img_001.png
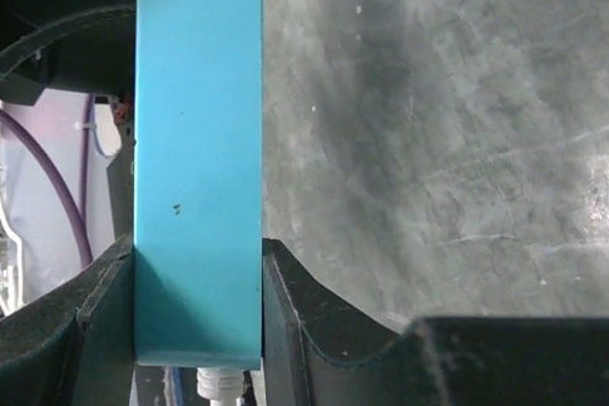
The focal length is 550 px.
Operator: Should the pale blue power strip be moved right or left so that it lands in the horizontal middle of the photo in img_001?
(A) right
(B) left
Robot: (A) right
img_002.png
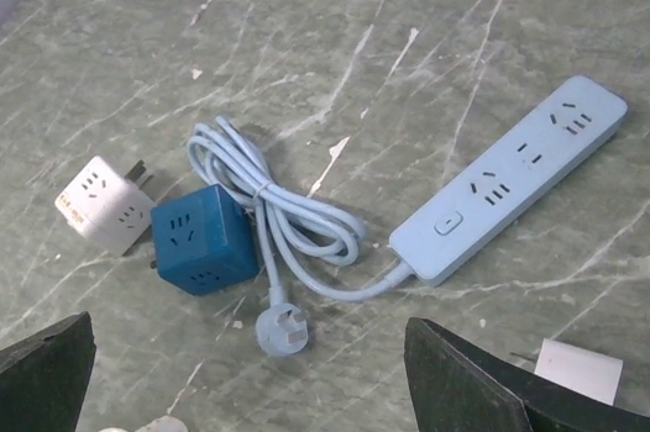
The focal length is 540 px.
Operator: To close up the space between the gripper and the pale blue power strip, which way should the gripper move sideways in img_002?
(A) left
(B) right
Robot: (B) right
